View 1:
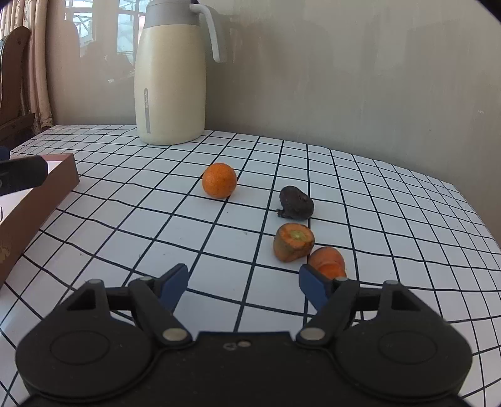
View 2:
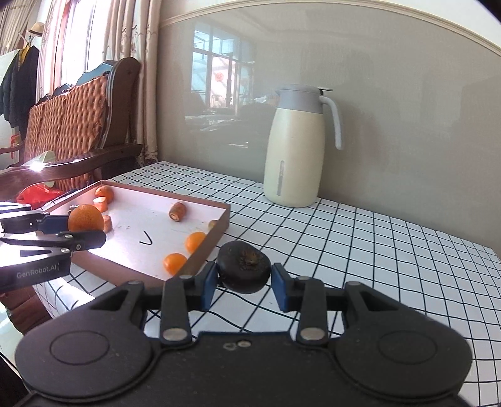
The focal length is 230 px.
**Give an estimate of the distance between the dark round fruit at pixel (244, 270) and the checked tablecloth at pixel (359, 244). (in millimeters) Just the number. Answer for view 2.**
352

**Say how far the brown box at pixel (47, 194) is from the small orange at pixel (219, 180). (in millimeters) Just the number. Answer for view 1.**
216

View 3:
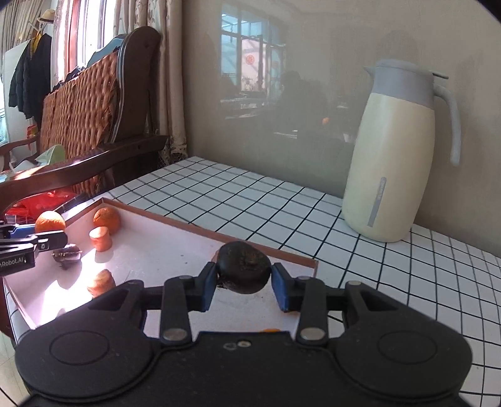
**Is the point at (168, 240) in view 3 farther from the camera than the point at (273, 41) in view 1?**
nope

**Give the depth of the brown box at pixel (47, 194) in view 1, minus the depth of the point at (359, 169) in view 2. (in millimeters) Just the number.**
-336

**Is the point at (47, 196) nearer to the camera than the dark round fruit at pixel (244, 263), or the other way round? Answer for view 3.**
dark round fruit at pixel (244, 263)

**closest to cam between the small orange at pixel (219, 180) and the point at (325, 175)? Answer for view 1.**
small orange at pixel (219, 180)

